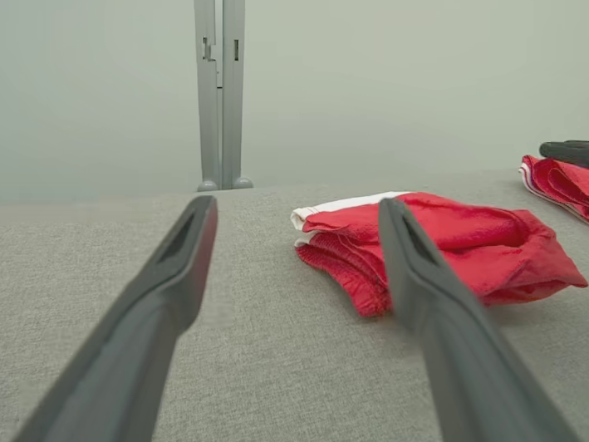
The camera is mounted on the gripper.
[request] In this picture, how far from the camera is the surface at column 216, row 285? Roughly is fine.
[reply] Around 0.32 metres.
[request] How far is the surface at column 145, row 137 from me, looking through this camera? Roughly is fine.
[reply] The depth is 0.72 metres.
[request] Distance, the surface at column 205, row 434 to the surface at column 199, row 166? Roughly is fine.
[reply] About 0.61 metres.
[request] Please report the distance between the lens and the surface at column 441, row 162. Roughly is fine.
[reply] Somewhere near 0.95 metres.
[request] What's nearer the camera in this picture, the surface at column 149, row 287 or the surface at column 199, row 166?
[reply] That's the surface at column 149, row 287.
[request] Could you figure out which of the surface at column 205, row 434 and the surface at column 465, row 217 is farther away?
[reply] The surface at column 465, row 217 lies farther out.
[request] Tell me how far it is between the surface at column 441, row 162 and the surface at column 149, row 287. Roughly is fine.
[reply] I'd say 0.97 metres.
